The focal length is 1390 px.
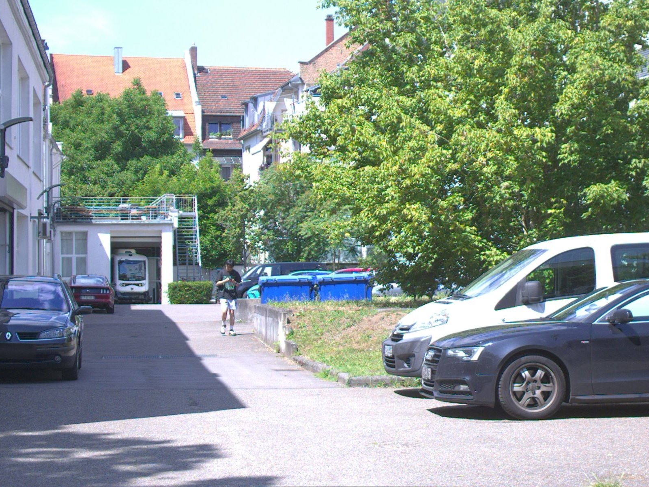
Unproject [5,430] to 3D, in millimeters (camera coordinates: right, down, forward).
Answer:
(-2951, 1717, 12905)

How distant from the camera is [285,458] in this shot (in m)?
10.8

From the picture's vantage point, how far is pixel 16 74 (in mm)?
36572

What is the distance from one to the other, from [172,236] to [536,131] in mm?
42516

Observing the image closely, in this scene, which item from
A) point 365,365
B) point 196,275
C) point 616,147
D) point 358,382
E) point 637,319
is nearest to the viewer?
point 637,319

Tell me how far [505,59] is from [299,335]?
624 cm

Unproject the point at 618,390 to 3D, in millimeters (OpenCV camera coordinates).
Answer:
(2808, 1392, 13254)

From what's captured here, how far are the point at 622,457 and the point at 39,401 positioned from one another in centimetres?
770

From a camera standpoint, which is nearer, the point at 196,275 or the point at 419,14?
the point at 419,14

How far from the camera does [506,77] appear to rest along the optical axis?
79.6 feet

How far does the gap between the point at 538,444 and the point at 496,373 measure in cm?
156

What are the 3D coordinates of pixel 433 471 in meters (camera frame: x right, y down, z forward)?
(0.78, 1.62, 9.92)

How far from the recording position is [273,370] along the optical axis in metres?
22.7

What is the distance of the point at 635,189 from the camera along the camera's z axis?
23382mm

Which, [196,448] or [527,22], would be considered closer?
[196,448]

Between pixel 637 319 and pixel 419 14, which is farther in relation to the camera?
pixel 419 14

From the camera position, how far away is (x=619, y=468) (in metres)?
10.1

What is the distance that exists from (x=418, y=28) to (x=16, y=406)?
44.7 feet

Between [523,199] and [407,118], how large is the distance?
8.58 feet

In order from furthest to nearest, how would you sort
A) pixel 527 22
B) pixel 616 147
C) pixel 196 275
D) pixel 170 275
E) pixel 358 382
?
1. pixel 196 275
2. pixel 170 275
3. pixel 527 22
4. pixel 616 147
5. pixel 358 382

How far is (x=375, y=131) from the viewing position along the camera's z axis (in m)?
27.7

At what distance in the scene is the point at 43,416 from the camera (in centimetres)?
1440

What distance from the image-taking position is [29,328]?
59.9 feet
